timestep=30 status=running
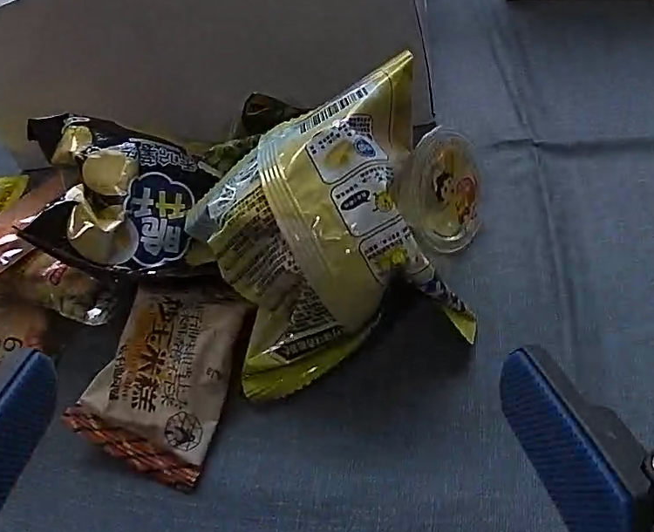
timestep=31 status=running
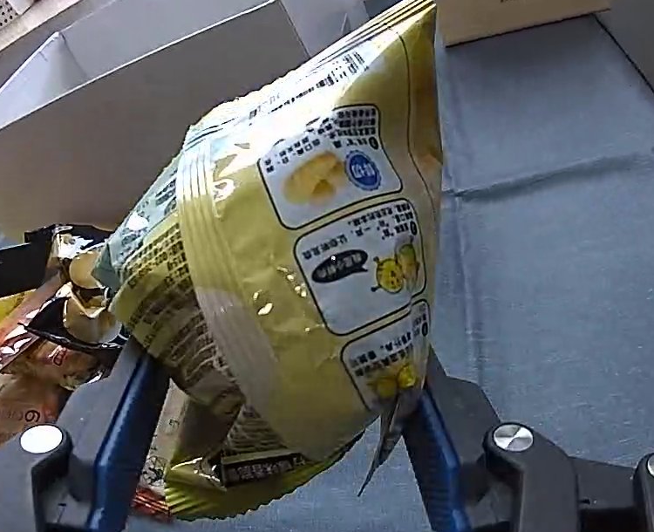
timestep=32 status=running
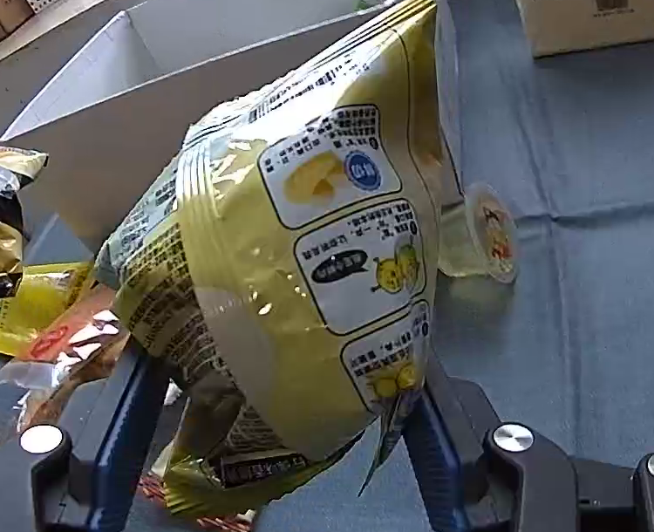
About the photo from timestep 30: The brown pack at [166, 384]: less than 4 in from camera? No
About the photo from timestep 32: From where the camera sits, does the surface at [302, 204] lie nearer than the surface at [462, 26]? Yes
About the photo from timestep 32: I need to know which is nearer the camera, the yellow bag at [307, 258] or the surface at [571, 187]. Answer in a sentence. Comparing how far the yellow bag at [307, 258] and the surface at [571, 187] are from the camera, the nearer is the yellow bag at [307, 258].
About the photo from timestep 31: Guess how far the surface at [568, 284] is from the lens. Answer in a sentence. From where the picture was taken, the surface at [568, 284] is about 8.3 in away.
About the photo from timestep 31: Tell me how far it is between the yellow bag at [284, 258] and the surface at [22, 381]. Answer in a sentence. Taking depth into account, the yellow bag at [284, 258] and the surface at [22, 381] are 10.3 in apart.
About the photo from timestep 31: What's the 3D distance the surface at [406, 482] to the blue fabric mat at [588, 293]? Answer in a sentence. The surface at [406, 482] and the blue fabric mat at [588, 293] are 4.1 in apart.
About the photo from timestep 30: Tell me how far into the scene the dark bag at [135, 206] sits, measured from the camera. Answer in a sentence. Measured from the camera, the dark bag at [135, 206] is 8.0 in away.
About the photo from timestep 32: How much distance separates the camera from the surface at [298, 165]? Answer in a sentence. In camera coordinates, the surface at [298, 165] has a depth of 3.3 in.
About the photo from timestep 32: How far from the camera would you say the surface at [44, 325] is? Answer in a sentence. The surface at [44, 325] is at a depth of 13.9 in.
